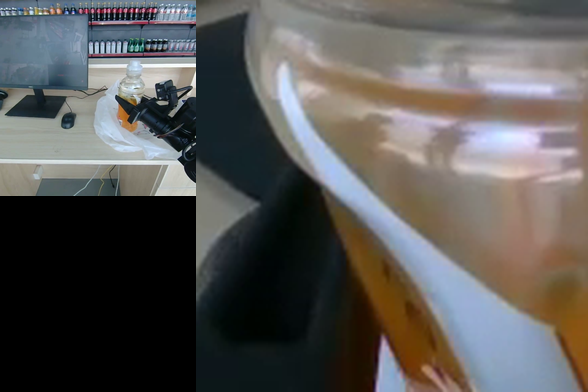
- Estimate the real-world distance between the point at <420, 329> and the point at <302, 194>. Roughly is fine.
- 2 centimetres
- Is it more than 6 centimetres from the camera to the point at <503, 229>? Reply YES or NO.
- YES
- Identify whichever of the point at <446, 127> and the point at <302, 194> lies farther from the camera.
- The point at <302, 194>
- What distance separates the point at <503, 229> from the point at <420, 264>? Roughly is fine.
- 1 centimetre
- Estimate how far from the lens the point at <551, 159> is. Roughly is fine.
- 7 centimetres
